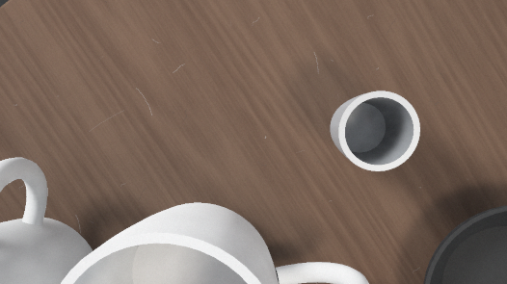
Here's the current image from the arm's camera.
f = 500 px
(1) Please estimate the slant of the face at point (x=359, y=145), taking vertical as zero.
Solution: approximately 90°
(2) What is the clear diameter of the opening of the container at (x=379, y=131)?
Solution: approximately 0.028 meters
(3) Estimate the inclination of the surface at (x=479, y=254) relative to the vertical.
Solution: approximately 90°
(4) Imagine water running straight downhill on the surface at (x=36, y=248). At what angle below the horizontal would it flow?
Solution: approximately 87°
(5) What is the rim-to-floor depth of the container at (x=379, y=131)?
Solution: approximately 0.048 meters
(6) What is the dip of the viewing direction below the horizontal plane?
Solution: approximately 86°
